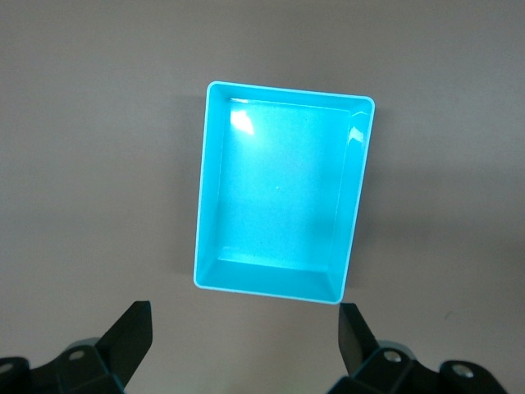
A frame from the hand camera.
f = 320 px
Vertically, in the gripper's view, how far is the blue container at (285, 151) from the jaws' center line? Use a full sentence.
=> The up/down move of the end effector in its own frame that lines it up with the blue container at (285, 151) is 114 millimeters up.
Is the blue container at (285, 151) right of the gripper or left of it? Use a full sentence.
=> Horizontally, the blue container at (285, 151) is offset from the gripper to the right.
Depth of the blue container at (285, 151) from the viewer? Use a full sentence.
=> The distance between the lens and the blue container at (285, 151) is 566 millimeters.
